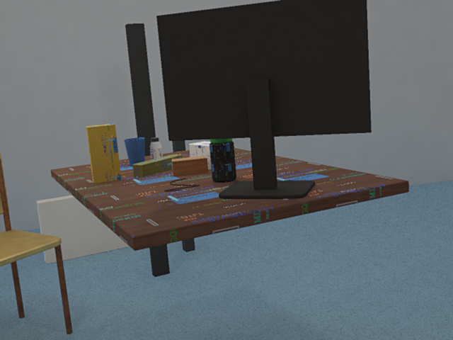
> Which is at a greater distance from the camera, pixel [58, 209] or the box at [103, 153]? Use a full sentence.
Between pixel [58, 209] and the box at [103, 153], the more distant from the lens is pixel [58, 209].
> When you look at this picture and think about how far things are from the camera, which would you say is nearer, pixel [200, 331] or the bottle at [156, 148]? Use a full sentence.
Weighing pixel [200, 331] against the bottle at [156, 148] for camera distance, the nearer is the bottle at [156, 148].
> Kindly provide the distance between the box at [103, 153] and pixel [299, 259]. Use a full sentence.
The Euclidean distance from the box at [103, 153] to pixel [299, 259] measures 1.91 m.
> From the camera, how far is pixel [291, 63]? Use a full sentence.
The distance between the lens and pixel [291, 63] is 1.30 m.
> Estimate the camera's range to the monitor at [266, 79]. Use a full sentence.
The monitor at [266, 79] appears at a camera distance of 1.30 m.
